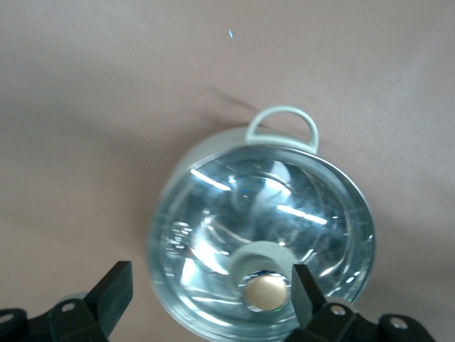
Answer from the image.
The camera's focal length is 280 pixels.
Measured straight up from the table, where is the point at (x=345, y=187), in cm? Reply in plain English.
Relative to the table, the height of the point at (x=345, y=187) is 13.0 cm.

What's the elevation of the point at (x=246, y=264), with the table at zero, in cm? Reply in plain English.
Measured up from the table, the point at (x=246, y=264) is at 18.0 cm.

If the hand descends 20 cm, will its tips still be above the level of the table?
yes

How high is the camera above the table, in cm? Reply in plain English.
The camera is 38.9 cm above the table.

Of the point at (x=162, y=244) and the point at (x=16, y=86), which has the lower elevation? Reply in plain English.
Of the point at (x=162, y=244) and the point at (x=16, y=86), the point at (x=16, y=86) is lower.

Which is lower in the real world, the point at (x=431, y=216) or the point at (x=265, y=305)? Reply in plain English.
The one that's lower is the point at (x=431, y=216).

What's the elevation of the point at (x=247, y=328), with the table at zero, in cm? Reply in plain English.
Measured up from the table, the point at (x=247, y=328) is at 12.7 cm.

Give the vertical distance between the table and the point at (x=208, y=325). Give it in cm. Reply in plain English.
Measured up from the table, the point at (x=208, y=325) is at 12.9 cm.

